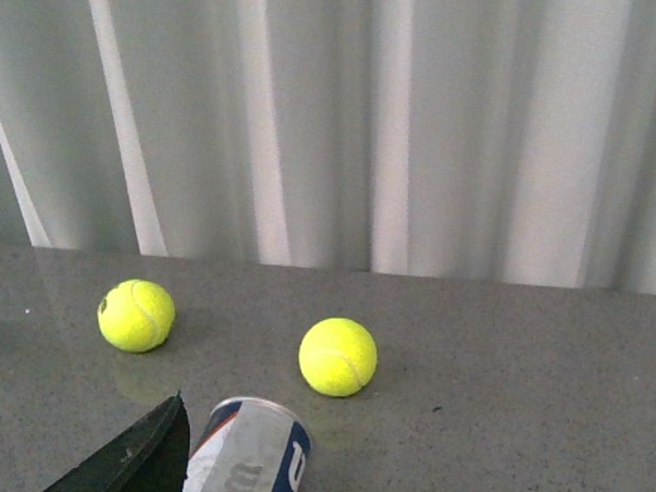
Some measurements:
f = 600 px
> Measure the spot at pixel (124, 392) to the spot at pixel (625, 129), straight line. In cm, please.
roughly 55 centimetres
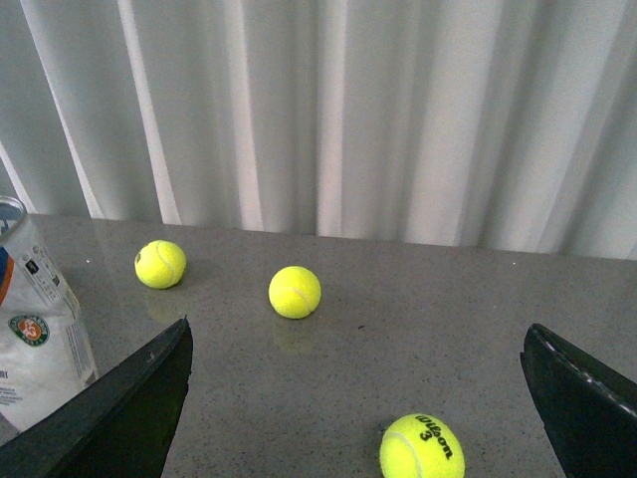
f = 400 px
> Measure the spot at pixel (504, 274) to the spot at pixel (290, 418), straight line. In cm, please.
roughly 41 centimetres
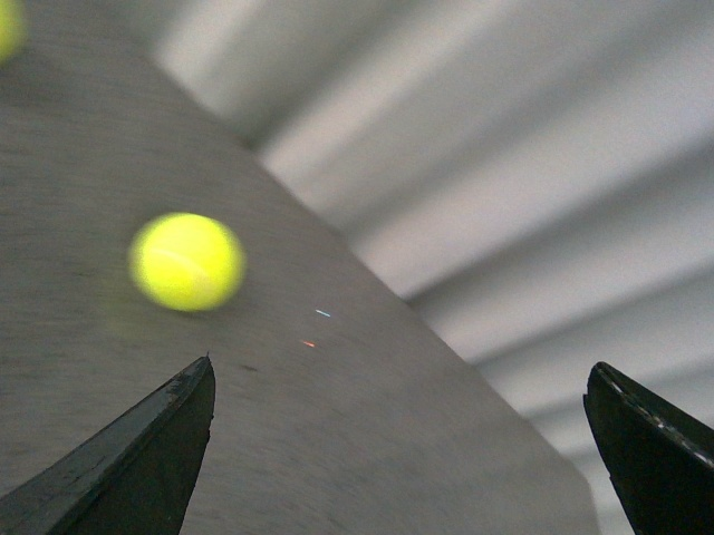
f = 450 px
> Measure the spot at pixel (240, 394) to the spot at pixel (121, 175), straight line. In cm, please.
roughly 21 centimetres
